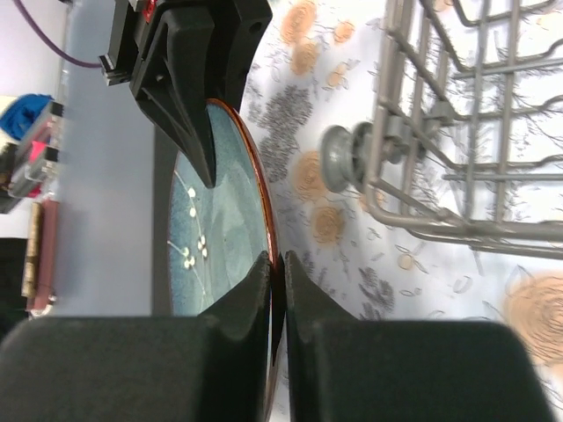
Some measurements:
In camera coordinates, the spot at (x=228, y=207) has a depth of two hundred twenty-four millimetres.
In camera coordinates, the spot at (x=204, y=202) has a depth of two hundred fifty-five millimetres.
In camera coordinates, the spot at (x=57, y=248) has a depth of six hundred twenty-five millimetres.
In camera coordinates, the spot at (x=72, y=291) has a depth of five hundred forty-seven millimetres.
In camera coordinates, the spot at (x=350, y=126) has a depth of two hundred fifty-two millimetres.
